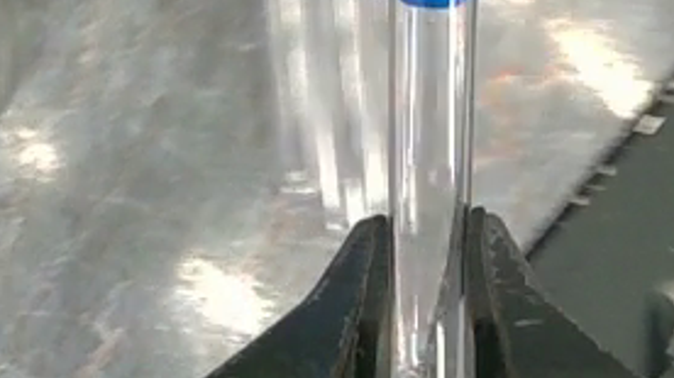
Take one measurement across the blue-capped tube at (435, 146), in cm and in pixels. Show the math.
Actual size ≈ 1.2 cm
Endpoints: (391, 146), (470, 146)
Size in the image = 470 − 391 = 79 px
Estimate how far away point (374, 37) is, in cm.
24.8
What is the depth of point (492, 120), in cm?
26.2
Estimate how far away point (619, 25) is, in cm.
26.8
